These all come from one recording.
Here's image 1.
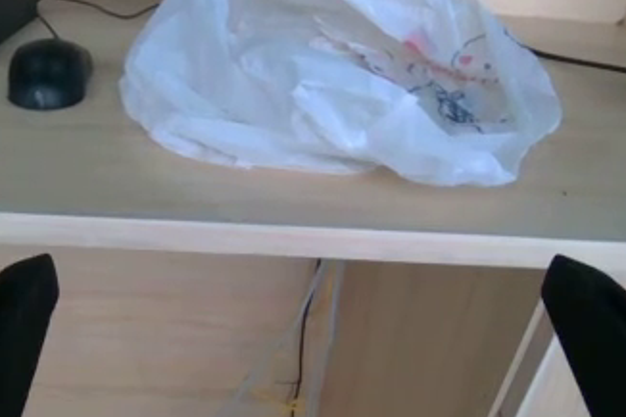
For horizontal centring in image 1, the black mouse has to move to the right.
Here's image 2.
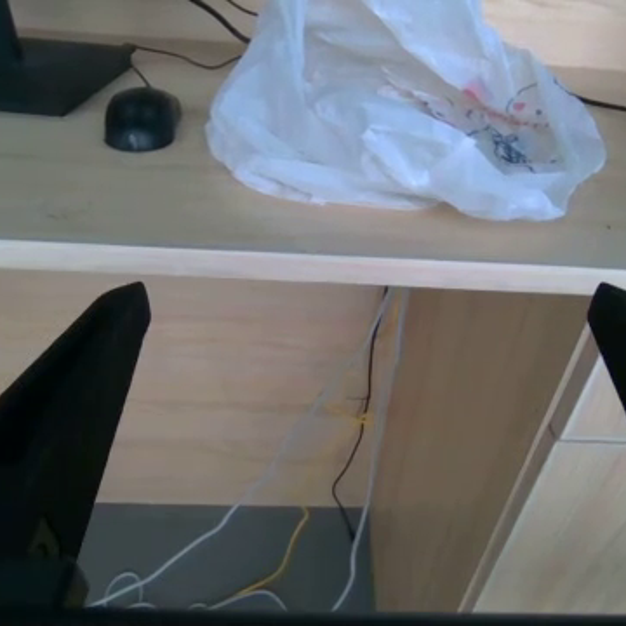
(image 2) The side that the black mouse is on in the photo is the left.
